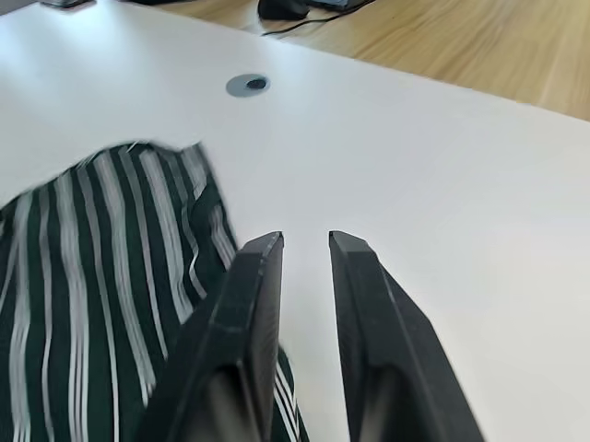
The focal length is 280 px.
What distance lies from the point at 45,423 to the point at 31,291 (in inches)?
3.90

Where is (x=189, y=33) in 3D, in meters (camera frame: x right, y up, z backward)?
(-0.184, 0.338, -0.474)

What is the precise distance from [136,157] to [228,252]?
6.52 inches

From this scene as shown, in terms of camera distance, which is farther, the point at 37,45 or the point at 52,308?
the point at 37,45

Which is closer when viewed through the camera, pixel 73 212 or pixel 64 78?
pixel 73 212

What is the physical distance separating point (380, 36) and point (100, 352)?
0.535m

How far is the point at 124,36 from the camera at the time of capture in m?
0.488

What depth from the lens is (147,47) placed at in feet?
1.488

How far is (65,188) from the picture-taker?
0.273 metres

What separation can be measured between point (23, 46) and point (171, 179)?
1.803ft

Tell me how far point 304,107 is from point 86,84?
323 millimetres

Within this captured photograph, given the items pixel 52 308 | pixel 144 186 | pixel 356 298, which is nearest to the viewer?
pixel 356 298

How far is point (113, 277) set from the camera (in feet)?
0.700

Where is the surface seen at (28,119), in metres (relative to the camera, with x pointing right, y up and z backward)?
(-0.347, 0.146, -0.354)

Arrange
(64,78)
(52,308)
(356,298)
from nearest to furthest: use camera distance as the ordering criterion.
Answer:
1. (356,298)
2. (52,308)
3. (64,78)

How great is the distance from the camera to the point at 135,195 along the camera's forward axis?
263 mm

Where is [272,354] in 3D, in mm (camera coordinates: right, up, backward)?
(-7, -33, -76)

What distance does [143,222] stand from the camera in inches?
9.60

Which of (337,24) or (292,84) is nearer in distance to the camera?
(292,84)

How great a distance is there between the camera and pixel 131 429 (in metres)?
0.155

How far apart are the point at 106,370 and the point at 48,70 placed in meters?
0.512

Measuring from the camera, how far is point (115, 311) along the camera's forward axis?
197 mm

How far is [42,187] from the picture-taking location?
276mm
